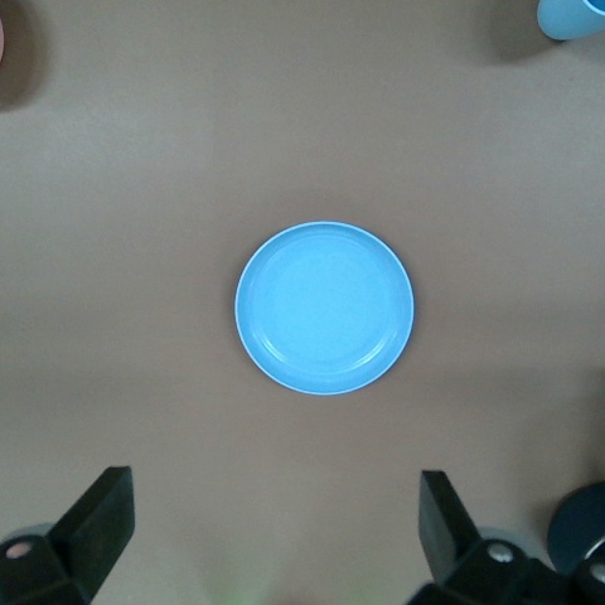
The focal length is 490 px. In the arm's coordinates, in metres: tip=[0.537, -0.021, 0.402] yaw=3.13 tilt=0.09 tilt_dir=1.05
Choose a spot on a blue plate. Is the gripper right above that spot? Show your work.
Blue plate: at (325, 296)
Where the gripper would land: (314, 290)
Offset right in the picture ≈ 0.012 m
Offset up in the picture ≈ -0.008 m
Picture right, in the arm's axes = (cos(yaw), sin(yaw)) = (cos(3.13), sin(3.13)) = (-1.000, 0.012)
Picture up, in the arm's axes = (-sin(yaw), cos(yaw)) = (-0.012, -1.000)
Move = offset right × picture right + offset up × picture up = 0.012 × (-1.000, 0.012) + (-0.008) × (-0.012, -1.000) = (-0.012, 0.008) m
Target = tip + move = (0.537, -0.021) + (-0.012, 0.008) = (0.525, -0.013) m
Length of the move = √((-0.012)² + 0.008²) = 0.014 m
Lined up (within 0.02 m)? 0.014 < 0.02, so yes
